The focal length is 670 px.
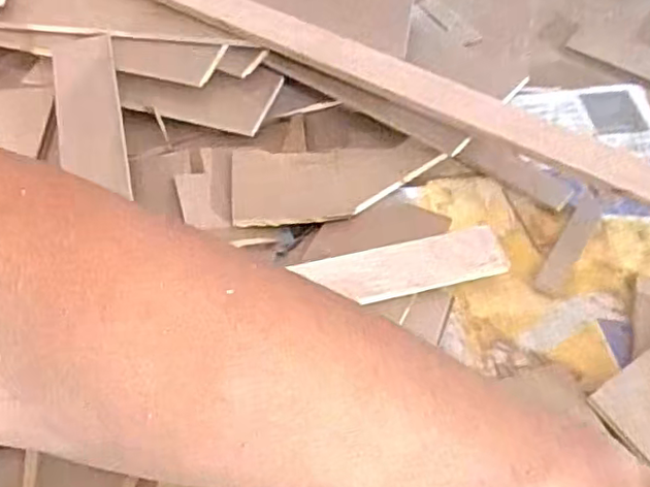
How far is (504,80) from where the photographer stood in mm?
987

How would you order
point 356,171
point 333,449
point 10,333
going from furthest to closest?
point 356,171 > point 333,449 > point 10,333

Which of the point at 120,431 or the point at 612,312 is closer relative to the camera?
the point at 120,431

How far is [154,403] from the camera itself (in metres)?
0.189

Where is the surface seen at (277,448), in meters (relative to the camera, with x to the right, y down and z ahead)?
(-0.014, 0.062, 0.201)

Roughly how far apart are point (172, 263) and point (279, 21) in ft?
2.417

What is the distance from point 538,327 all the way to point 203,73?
0.509 metres

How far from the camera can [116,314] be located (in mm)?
182

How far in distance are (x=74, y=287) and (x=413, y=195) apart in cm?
64.8

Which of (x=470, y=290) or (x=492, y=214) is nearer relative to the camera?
(x=470, y=290)

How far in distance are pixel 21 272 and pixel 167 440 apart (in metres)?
0.064

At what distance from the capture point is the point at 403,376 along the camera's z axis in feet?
0.736

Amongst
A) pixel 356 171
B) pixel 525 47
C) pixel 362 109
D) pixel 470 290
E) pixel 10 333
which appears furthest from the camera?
pixel 525 47

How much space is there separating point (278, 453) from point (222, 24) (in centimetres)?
75.9

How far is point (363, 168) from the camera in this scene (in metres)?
0.783

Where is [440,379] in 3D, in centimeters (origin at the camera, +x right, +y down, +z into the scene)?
(4.1, 4.8, 23.7)

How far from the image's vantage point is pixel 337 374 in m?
0.209

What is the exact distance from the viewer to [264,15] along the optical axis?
0.865 meters

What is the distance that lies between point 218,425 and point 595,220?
71.2 cm

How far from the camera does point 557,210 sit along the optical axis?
0.805m

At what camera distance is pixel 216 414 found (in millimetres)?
193

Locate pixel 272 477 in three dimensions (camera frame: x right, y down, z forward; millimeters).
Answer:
(-16, 72, 206)
